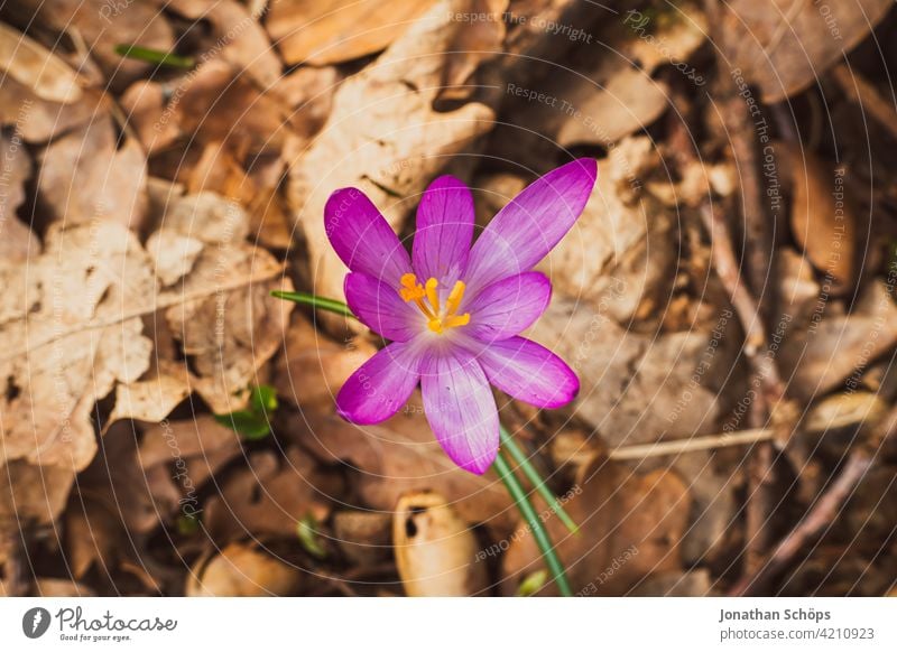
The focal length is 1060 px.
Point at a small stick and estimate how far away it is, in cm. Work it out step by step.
Pixel: (692, 444)
Endpoints: (608, 455), (774, 434)
Size in pixels = √((774 − 608)² + (455 − 434)²) = 167 px
True size ≈ 3.9 cm
Depth = focal length × true size / size in pixels = 1060 × 3.9 / 167 = 24.8 cm
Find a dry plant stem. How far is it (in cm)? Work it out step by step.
Pixel: (758, 379)
Endpoints: (718, 211), (755, 567)
Size in pixels = √((755 − 718)² + (567 − 211)²) = 358 px
True size ≈ 8.3 cm
Depth = focal length × true size / size in pixels = 1060 × 8.3 / 358 = 24.6 cm
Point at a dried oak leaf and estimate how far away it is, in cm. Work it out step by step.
Pixel: (209, 311)
Endpoints: (157, 419), (233, 202)
Size in pixels = √((233 − 157)² + (419 − 202)²) = 230 px
True size ≈ 5.1 cm
Depth = focal length × true size / size in pixels = 1060 × 5.1 / 230 = 23.5 cm
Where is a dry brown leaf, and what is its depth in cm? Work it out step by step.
Pixel: (406, 465)
Endpoints: (305, 422), (509, 508)
Size in pixels = √((509 − 305)² + (508 − 422)²) = 221 px
True size ≈ 5.0 cm
Depth = focal length × true size / size in pixels = 1060 × 5.0 / 221 = 24.0 cm
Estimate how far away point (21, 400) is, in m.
0.232
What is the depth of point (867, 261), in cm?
25.1
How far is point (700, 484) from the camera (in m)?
0.247
